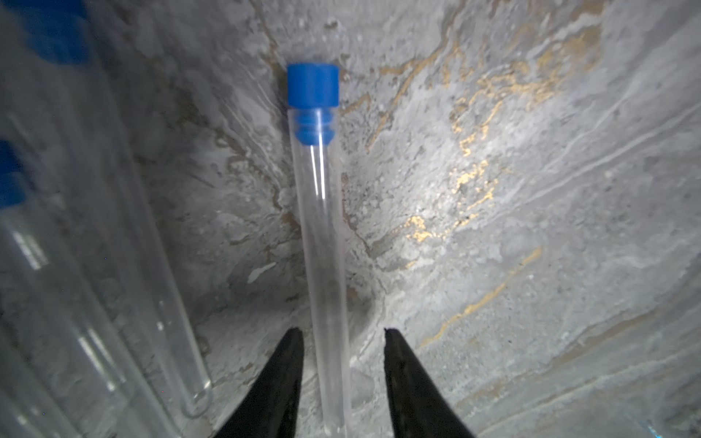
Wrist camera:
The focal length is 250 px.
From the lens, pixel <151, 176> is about 8.9 cm away.
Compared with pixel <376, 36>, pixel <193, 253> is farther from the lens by 2.4 cm.
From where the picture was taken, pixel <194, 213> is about 9.4 cm away.
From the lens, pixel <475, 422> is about 12.9 cm away.
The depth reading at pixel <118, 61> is 7.8 cm.
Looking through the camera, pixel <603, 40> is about 7.5 cm away.
